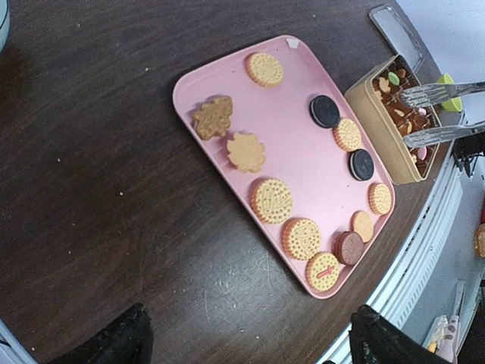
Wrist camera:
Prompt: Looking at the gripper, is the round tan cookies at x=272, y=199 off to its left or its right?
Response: right

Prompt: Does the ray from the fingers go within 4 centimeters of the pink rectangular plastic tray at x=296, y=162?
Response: nope

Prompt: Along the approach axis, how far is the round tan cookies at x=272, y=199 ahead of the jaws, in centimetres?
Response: 17.6 centimeters

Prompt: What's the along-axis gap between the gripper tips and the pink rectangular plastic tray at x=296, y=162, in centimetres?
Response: 22.1 centimeters

